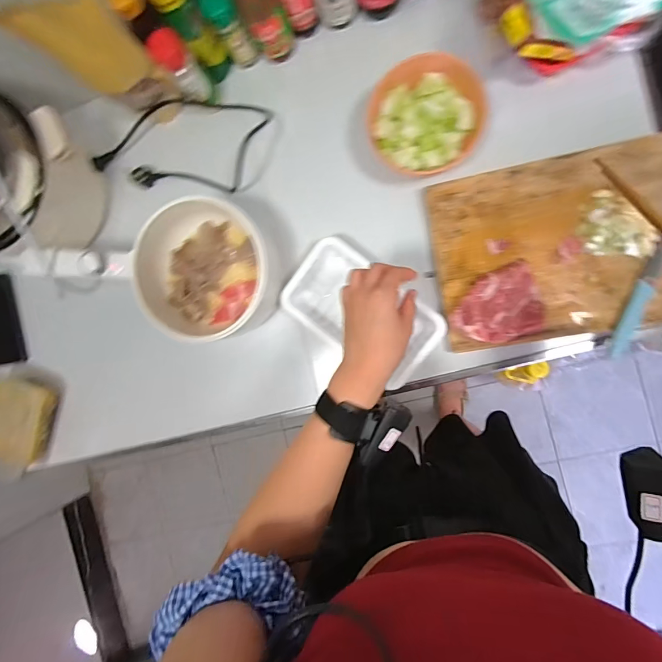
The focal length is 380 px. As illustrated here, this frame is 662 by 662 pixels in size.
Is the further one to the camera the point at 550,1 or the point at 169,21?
the point at 169,21

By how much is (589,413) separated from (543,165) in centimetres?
97.6

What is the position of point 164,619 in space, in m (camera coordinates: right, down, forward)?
(-0.127, 0.222, 0.292)

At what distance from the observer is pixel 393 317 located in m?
0.369

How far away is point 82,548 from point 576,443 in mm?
1845

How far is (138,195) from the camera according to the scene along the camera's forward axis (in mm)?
634

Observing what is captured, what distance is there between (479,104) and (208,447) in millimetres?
1406

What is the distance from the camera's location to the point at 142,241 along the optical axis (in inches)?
20.89

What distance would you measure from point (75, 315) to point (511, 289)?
694 mm

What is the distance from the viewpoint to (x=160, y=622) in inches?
11.50

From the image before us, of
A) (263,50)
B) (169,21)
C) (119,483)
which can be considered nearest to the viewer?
(169,21)

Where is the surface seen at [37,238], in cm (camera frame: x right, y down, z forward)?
(-39.6, -12.5, 52.8)

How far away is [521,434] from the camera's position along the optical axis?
1.239m

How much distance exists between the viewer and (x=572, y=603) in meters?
0.235

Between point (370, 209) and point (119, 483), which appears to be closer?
point (370, 209)

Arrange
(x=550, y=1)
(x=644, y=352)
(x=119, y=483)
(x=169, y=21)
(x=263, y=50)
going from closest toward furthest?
1. (x=550, y=1)
2. (x=169, y=21)
3. (x=263, y=50)
4. (x=644, y=352)
5. (x=119, y=483)

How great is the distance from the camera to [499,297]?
481 mm

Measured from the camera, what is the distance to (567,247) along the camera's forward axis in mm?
490

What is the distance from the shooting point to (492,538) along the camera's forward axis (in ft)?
1.027

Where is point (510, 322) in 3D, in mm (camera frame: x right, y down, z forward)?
(231, -11, 475)

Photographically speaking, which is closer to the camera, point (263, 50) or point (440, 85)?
point (440, 85)

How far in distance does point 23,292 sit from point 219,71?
499 mm

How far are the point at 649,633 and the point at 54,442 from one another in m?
0.836
